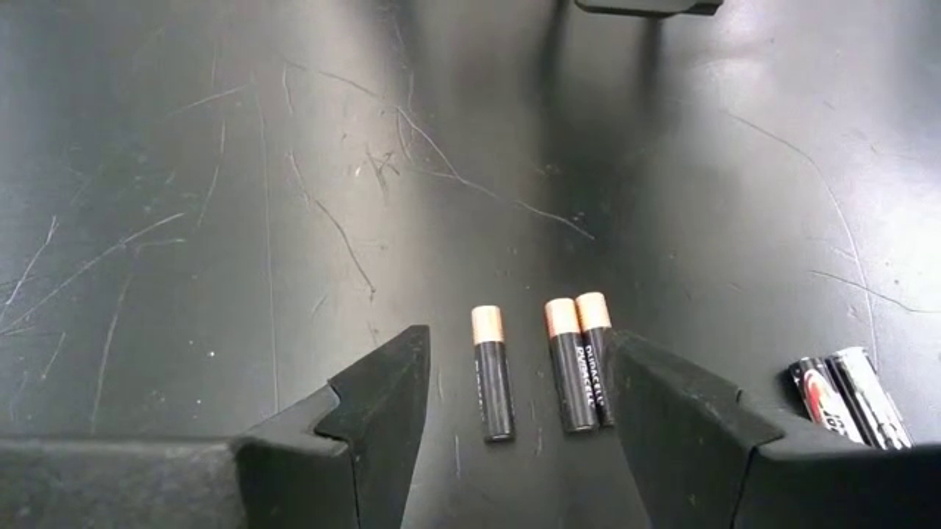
Would a small pan to the right move the black Duracell battery @ (871, 404) closer to the edge of the picture?
1: yes
2: no
2
If this photo were rotated 90 degrees counterclockwise, would the black Duracell battery @ (871, 404) end up below or above the black-and-copper Duracell battery @ (566, 350)?
1: below
2: above
2
